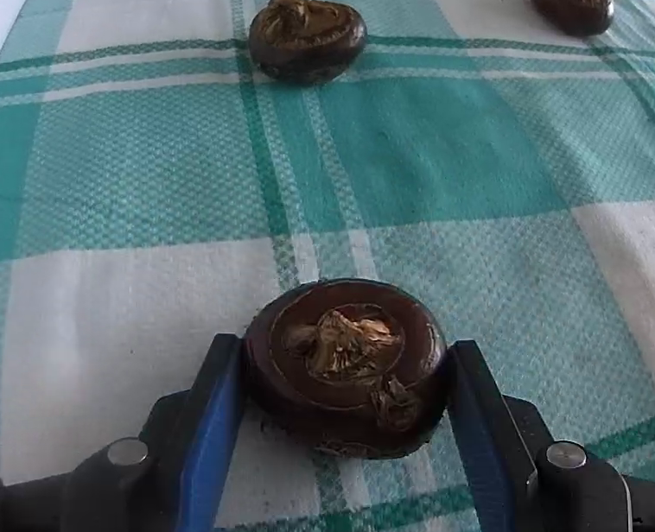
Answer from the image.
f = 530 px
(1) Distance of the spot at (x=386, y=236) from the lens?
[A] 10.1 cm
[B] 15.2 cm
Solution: B
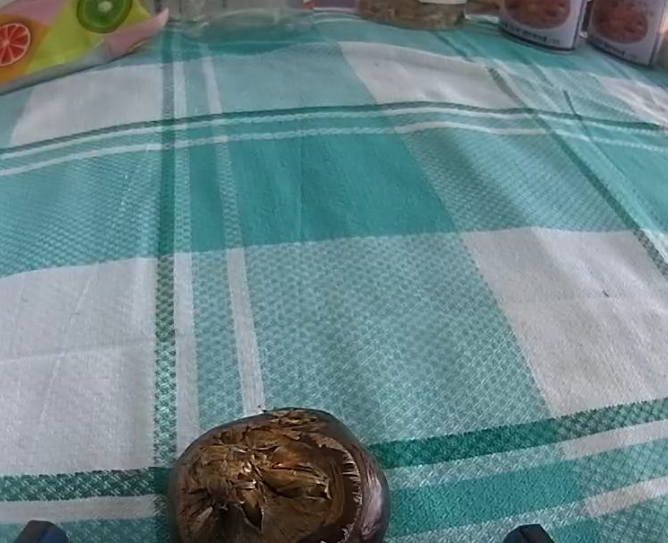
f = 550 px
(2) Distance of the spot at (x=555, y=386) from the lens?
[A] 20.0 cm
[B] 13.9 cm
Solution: B
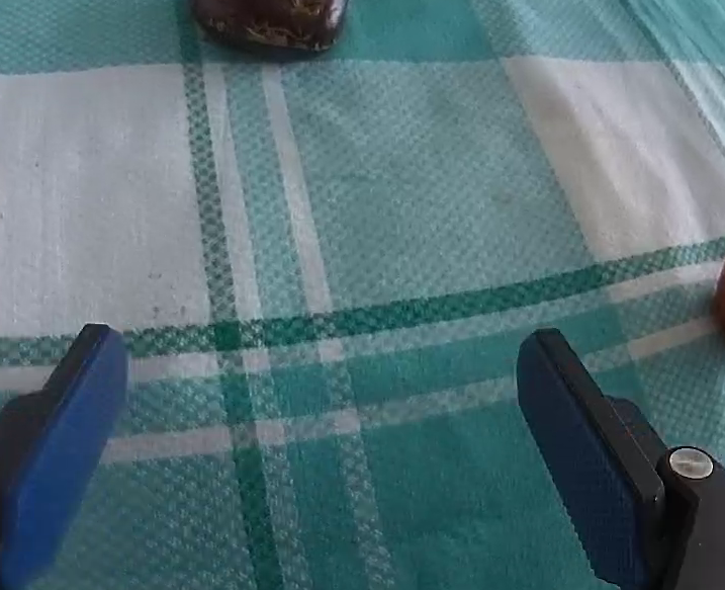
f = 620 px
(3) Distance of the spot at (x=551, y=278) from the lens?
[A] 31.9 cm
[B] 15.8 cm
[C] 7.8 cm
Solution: B
